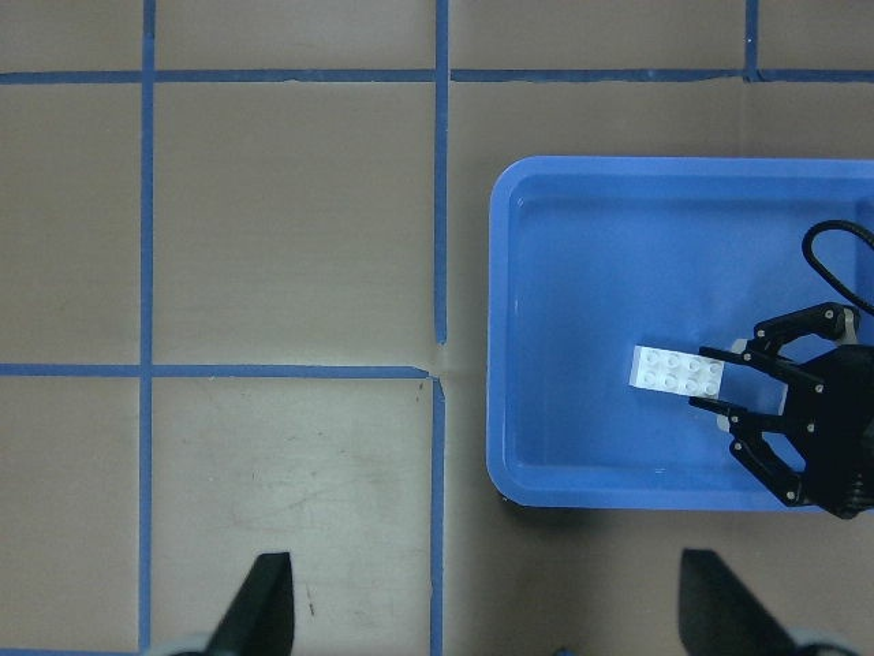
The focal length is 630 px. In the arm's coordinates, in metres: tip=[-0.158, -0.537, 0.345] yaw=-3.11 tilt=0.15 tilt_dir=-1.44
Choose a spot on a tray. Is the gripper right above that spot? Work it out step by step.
Tray: at (574, 274)
Where the gripper would land: (467, 416)
Offset right in the picture ≈ 0.088 m
Offset up in the picture ≈ 0.113 m
Picture right, in the arm's axes = (cos(yaw), sin(yaw)) = (cos(-3.11), sin(-3.11)) = (-1.000, -0.032)
Picture up, in the arm's axes = (-sin(yaw), cos(yaw)) = (0.032, -1.000)
Move = offset right · picture right + offset up · picture up = 0.088 · (-1.000, -0.032) + 0.113 · (0.032, -1.000) = (-0.084, -0.116) m
New position = tip + move = (-0.158, -0.537) + (-0.084, -0.116) = (-0.242, -0.653) m
Distance to move = √((-0.084)² + (-0.116)²) = 0.143 m
Lined up (within 0.02 m)? 0.143 ≥ 0.02, so no
